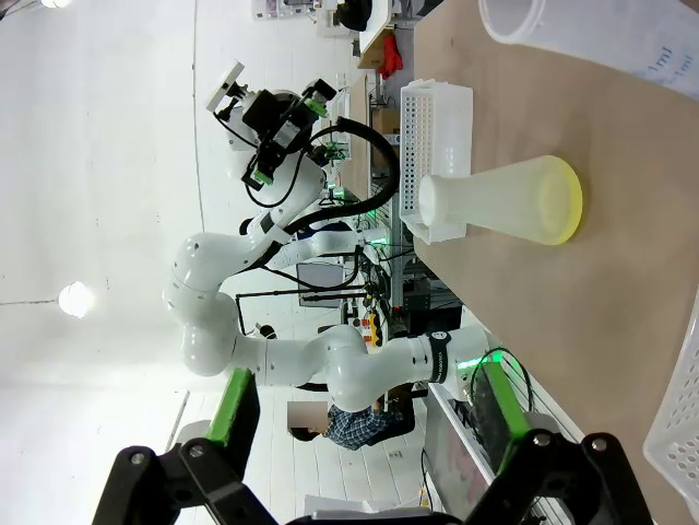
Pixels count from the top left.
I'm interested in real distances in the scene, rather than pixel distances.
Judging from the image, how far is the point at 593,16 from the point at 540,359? 43 centimetres
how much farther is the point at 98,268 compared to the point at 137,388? 92 centimetres
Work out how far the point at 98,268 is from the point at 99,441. 255 centimetres
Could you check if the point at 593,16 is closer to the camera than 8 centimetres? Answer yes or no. No
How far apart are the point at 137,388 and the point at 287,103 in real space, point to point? 405 centimetres
